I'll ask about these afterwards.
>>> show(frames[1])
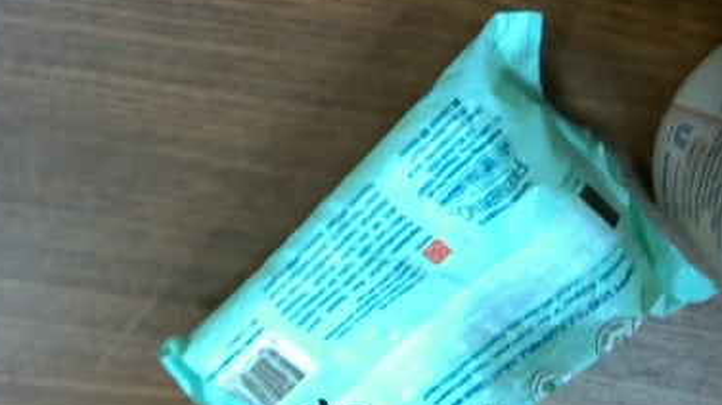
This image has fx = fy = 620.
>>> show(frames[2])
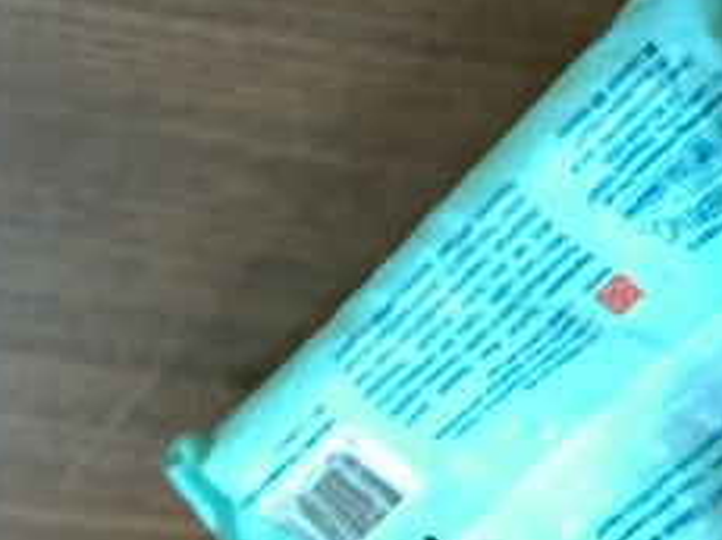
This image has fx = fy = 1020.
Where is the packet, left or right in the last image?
Right.
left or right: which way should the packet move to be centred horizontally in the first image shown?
Left.
